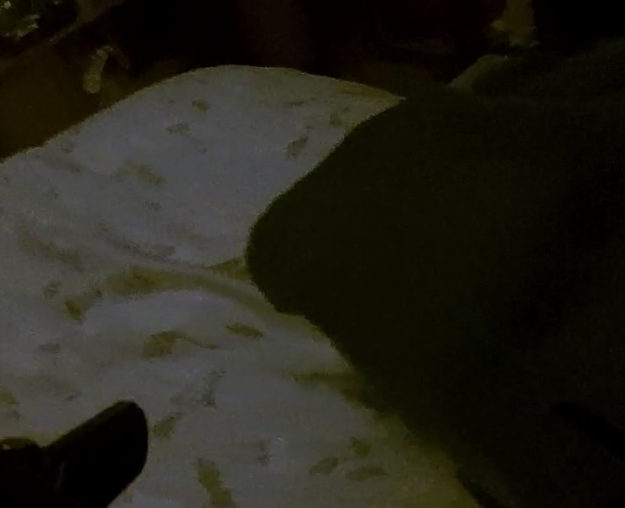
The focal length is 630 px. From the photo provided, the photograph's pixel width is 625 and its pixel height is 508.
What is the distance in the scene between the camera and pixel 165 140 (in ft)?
2.423

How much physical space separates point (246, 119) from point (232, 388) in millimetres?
343

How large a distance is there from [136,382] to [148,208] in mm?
225

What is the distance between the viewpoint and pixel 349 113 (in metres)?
0.626

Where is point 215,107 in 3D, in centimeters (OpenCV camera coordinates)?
(-11.9, -17.7, 73.6)

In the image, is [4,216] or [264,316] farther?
[4,216]

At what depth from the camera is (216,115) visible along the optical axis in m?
0.724

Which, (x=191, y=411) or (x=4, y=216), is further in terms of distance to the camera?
(x=4, y=216)

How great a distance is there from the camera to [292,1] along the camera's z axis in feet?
5.879

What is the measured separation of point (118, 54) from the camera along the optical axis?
153.2 centimetres

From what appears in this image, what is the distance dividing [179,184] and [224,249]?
138mm

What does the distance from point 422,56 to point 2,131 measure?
4.026 feet

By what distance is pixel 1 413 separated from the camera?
572 millimetres

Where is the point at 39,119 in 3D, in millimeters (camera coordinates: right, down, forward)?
(-730, -359, 1519)

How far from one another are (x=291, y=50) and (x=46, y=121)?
771 mm

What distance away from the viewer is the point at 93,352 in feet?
1.863

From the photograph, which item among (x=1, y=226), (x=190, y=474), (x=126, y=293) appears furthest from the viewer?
(x=1, y=226)

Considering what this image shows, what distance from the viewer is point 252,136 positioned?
66.1 cm

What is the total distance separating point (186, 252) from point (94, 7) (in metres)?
1.150

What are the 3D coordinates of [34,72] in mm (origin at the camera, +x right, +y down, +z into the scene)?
(-725, -471, 1451)

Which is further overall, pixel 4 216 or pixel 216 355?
pixel 4 216

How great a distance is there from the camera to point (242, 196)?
1.988ft

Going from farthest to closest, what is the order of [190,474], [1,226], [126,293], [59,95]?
[59,95], [1,226], [126,293], [190,474]
